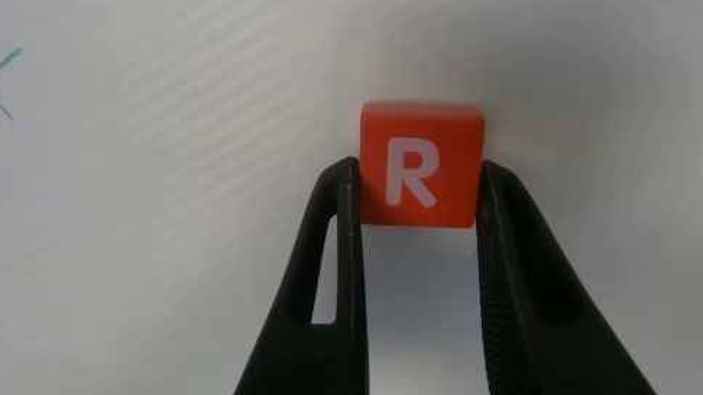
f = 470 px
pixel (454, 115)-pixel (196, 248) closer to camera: pixel (454, 115)
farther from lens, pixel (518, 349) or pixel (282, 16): pixel (282, 16)
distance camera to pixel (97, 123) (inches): 5.3
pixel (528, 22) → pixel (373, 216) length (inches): 2.5
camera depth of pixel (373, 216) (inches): 4.7
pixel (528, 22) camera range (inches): 4.6
